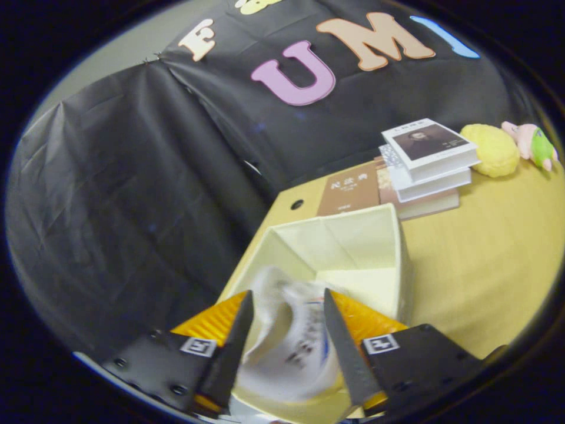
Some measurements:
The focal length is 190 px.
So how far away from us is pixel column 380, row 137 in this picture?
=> 0.644 m.
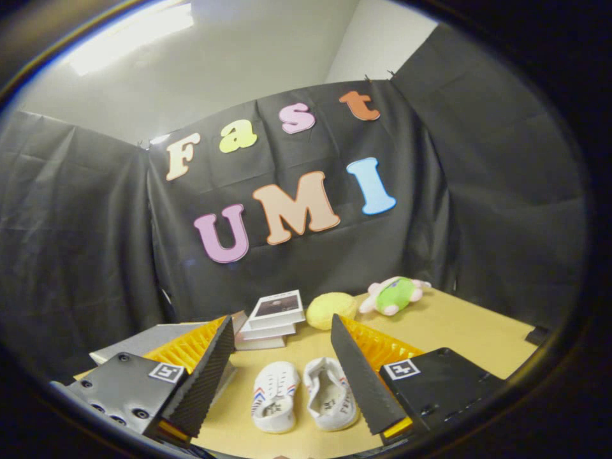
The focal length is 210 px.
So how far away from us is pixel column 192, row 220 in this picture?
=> 1.056 m.
